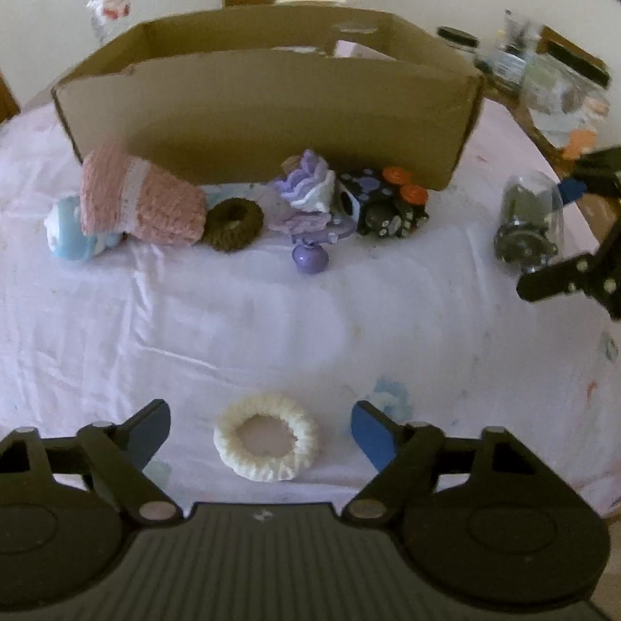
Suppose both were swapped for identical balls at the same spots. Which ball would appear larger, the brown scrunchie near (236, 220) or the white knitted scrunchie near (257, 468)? the white knitted scrunchie
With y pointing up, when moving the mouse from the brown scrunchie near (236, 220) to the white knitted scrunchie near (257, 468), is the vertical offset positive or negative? negative
